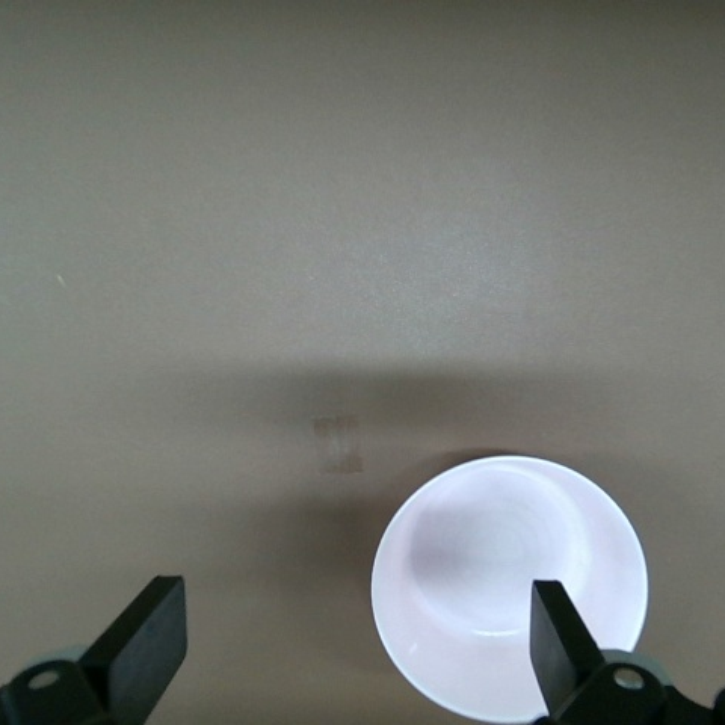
Which direction and how far sideways to align the fingertips with the pink bowl at [491, 567]? (in cm)
right by 5.8 centimetres
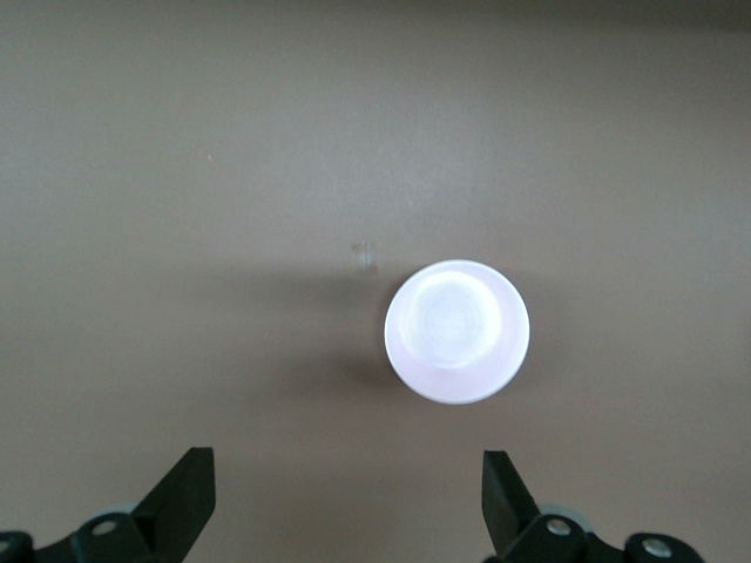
Which direction and how far sideways to align the fingertips with the pink bowl at [457, 331]? (in cm)
right by 8.1 centimetres
